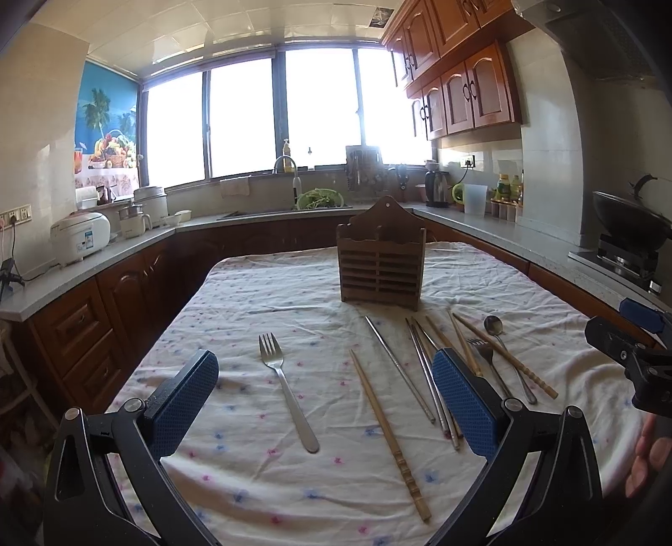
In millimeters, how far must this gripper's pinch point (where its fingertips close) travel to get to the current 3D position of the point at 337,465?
133

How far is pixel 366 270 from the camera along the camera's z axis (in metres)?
0.439

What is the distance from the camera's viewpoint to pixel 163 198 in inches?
61.75

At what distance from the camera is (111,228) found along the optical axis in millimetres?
1245

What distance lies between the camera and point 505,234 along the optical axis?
28.02 inches

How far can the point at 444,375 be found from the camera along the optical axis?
9.6 centimetres

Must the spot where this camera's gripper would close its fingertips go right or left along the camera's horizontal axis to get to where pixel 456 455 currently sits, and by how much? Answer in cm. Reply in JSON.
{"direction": "right", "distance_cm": 11.7}

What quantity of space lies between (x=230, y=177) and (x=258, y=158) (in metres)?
0.275

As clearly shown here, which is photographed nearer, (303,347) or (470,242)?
(303,347)

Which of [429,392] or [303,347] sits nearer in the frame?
[429,392]

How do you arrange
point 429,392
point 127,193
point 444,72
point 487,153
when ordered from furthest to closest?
point 127,193 > point 487,153 > point 444,72 > point 429,392

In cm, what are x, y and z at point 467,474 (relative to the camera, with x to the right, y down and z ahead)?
(12.0, 16.5, 14.2)

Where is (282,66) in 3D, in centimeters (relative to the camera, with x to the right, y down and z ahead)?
(-34.4, -178.7, 166.6)

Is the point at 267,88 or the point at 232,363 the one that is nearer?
the point at 232,363

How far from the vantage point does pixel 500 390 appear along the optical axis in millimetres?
222

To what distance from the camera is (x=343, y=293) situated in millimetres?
473

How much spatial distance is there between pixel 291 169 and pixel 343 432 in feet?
6.115

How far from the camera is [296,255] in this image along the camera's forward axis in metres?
0.731

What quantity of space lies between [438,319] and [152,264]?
1.313 metres

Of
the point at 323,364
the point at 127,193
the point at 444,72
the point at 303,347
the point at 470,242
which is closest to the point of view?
the point at 323,364

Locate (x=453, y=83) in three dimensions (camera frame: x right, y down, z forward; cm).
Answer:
(75.6, -111.4, 105.4)

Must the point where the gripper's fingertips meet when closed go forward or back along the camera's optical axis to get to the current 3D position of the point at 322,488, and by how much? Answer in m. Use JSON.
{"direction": "forward", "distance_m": 0.023}

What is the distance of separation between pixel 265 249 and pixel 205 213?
2.648ft

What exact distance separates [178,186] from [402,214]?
2075 millimetres

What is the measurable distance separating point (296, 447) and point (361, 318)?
0.802ft

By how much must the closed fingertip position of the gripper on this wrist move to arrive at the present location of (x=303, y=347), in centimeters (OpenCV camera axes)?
(-2.6, 6.3, 21.6)

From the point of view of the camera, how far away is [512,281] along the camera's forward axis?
0.479 meters
